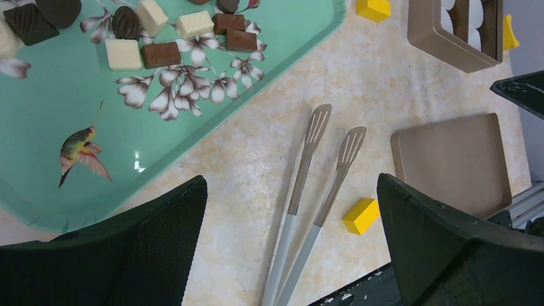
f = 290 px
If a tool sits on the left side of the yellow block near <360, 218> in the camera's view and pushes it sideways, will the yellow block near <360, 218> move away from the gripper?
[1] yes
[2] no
1
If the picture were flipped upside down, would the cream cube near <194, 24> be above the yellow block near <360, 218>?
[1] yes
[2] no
2
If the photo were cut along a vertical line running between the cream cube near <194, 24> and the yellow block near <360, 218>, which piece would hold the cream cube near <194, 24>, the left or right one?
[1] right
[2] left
2
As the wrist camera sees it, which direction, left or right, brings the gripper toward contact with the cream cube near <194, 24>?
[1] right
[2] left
2
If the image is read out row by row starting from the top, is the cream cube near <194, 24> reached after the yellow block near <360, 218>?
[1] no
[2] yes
1
